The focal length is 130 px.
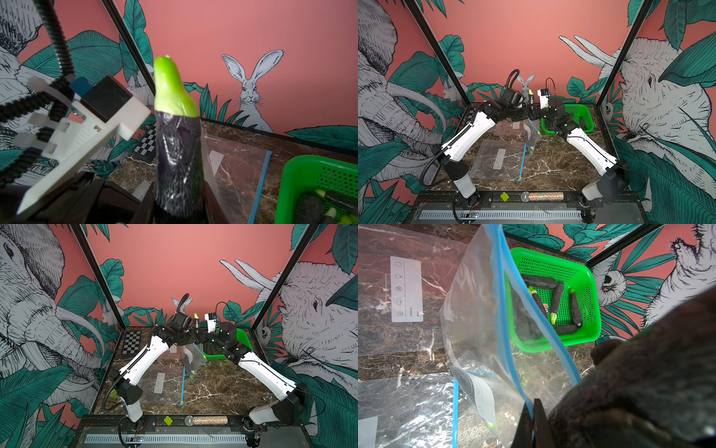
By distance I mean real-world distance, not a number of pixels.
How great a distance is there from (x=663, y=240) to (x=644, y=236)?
0.076m

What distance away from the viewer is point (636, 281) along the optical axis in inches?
22.45

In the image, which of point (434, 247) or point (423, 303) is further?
point (434, 247)

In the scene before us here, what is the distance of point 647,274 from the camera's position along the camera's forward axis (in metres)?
0.539

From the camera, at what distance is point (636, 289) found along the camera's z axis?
572 millimetres

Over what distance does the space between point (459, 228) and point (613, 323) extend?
0.707m

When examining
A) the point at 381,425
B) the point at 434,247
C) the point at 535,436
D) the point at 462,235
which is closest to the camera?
the point at 535,436

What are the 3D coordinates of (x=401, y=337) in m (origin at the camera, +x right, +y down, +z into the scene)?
(-0.297, 0.003, 0.279)

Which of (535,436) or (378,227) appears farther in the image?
(378,227)

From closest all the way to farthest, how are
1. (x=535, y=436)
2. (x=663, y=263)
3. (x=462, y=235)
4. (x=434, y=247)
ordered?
(x=535, y=436), (x=434, y=247), (x=462, y=235), (x=663, y=263)

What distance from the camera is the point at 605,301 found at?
69.1cm

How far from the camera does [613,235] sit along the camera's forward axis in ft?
1.857

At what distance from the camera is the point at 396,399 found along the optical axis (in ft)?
0.883

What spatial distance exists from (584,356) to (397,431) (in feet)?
1.980

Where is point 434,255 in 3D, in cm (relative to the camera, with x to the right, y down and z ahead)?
(-26.3, -19.3, 32.3)

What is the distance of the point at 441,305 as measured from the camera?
32.3cm

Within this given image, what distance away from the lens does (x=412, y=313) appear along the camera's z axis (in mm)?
293

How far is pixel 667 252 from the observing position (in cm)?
48.7

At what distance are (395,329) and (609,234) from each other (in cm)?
78.6

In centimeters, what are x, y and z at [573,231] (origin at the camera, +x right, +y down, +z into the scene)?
(14.6, -39.4, 52.3)

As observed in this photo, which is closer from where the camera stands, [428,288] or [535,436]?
[535,436]

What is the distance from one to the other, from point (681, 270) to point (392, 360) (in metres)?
0.864

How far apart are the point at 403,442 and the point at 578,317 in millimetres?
581
